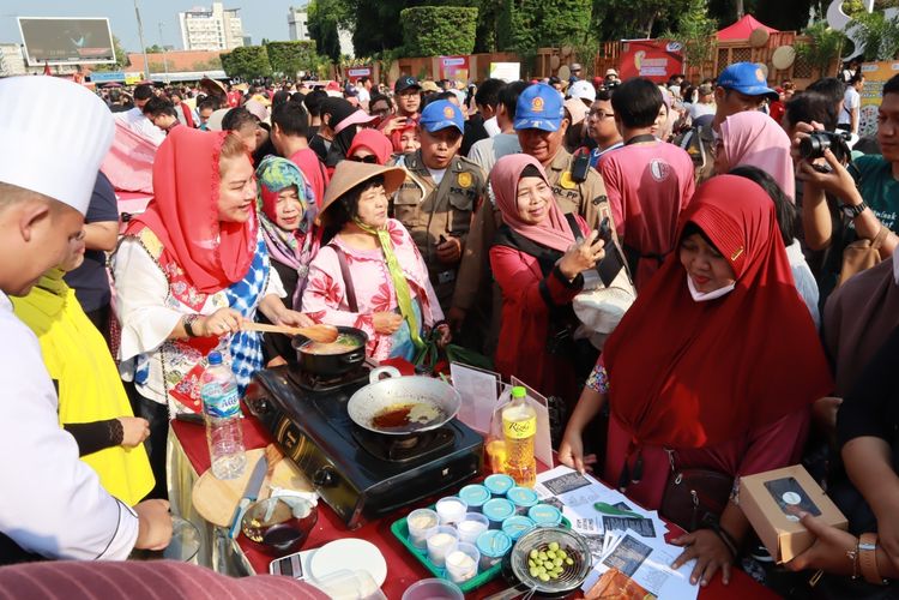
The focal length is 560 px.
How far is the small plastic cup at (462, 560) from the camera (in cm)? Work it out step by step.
Opposite edges: (461, 542), (461, 583)
Real size: about 10.1 cm
Size in the image = 583 - 542 = 41 px
Distance from the camera = focal length * real size / size in the image = 560 * 10.1 / 41 = 138.0 cm
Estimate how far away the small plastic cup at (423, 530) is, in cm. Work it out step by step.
Opposite edges: (420, 508), (419, 547)
Real size: about 10.2 cm
Size in the image = sqrt((420 - 419)^2 + (547 - 508)^2) = 39 px
Distance from the camera = focal length * real size / size in the image = 560 * 10.2 / 39 = 146.5 cm
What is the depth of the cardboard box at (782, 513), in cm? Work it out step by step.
Opposite edges: (743, 476), (792, 560)
Real size: about 22.4 cm
Size in the image = sqrt((792 - 743)^2 + (560 - 476)^2) = 97 px
Distance from the camera = focal length * real size / size in the image = 560 * 22.4 / 97 = 129.3 cm
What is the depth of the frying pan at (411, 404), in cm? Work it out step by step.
Opposite edges: (354, 392), (454, 417)
Real size: about 33.0 cm
Size in the image = sqrt((454 - 354)^2 + (417 - 392)^2) = 103 px
Distance from the camera = focal length * real size / size in the image = 560 * 33.0 / 103 = 179.4 cm
